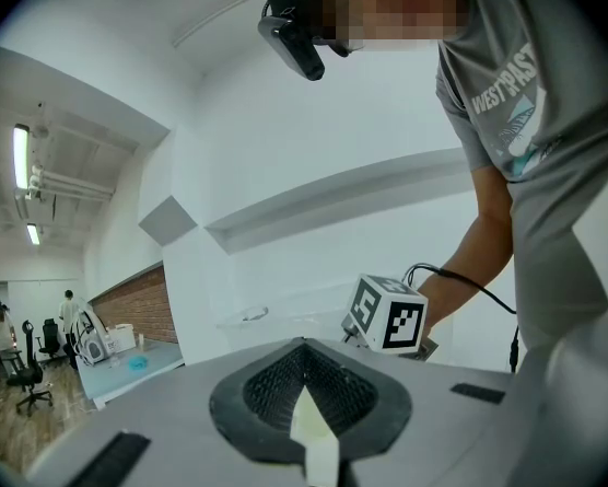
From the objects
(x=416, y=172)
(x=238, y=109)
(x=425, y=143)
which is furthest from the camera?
(x=238, y=109)

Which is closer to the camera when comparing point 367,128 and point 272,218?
point 367,128

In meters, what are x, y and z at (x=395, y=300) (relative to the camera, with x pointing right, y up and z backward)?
(0.090, -0.055, -0.144)

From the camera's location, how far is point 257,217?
0.857m

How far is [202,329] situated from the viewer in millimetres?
725

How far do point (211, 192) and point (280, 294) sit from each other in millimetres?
643

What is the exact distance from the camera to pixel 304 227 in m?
0.787

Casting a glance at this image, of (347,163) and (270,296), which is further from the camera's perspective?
(270,296)

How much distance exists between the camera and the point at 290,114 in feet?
2.272

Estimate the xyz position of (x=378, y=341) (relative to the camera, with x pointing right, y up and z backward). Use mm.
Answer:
(74, -96, -138)

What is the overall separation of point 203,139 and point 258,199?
65.7 cm

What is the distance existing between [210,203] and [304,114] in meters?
0.628

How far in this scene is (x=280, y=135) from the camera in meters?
0.694

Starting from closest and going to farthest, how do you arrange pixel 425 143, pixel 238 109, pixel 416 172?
pixel 425 143 → pixel 416 172 → pixel 238 109

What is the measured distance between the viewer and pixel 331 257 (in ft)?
2.443

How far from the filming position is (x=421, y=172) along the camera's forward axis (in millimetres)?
651

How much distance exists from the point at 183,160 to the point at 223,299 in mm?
781

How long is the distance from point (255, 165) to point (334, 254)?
548 millimetres

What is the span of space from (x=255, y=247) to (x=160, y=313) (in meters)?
1.239

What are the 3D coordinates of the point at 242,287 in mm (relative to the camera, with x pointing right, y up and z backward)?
(-343, -241, -863)

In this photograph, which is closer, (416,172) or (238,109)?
(416,172)

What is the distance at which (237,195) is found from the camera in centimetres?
72.7

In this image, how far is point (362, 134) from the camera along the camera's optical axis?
22.86 inches
